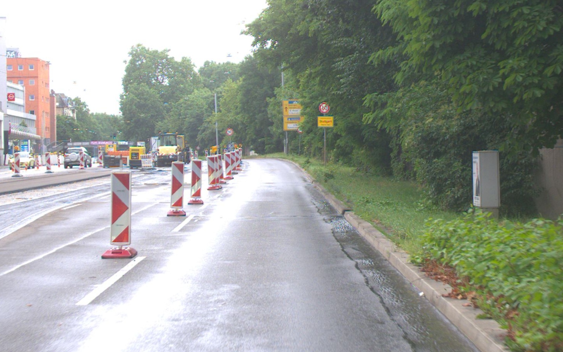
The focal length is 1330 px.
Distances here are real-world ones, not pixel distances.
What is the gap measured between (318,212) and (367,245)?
9.47m

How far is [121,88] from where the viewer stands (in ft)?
63.3

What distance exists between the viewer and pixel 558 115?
74.5 feet

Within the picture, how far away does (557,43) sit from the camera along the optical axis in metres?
20.7

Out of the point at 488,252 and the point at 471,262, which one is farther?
the point at 471,262

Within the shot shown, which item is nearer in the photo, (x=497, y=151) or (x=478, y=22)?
(x=478, y=22)

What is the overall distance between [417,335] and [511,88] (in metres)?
11.3

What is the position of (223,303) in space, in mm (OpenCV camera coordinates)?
(-586, 1267, 13339)

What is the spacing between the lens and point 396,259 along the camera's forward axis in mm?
18333

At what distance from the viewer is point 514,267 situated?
11.8 meters

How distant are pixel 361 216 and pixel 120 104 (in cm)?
985

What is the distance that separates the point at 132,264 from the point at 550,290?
28.9 ft

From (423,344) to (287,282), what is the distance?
5.04 m

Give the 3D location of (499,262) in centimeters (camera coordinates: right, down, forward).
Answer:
(203, 80, 1232)

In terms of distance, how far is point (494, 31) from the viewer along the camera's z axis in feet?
74.1

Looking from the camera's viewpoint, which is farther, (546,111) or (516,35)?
(546,111)

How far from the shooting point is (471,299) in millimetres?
12354

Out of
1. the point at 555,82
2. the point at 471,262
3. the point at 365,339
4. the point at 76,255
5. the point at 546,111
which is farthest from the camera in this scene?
the point at 546,111

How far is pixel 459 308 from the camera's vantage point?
476 inches

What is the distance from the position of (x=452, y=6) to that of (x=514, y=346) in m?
13.8

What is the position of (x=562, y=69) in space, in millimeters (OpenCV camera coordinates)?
(4256, -1604, 20015)

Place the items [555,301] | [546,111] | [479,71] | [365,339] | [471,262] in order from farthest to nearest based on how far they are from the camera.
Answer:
[546,111], [479,71], [471,262], [365,339], [555,301]

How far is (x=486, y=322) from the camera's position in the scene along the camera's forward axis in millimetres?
10793
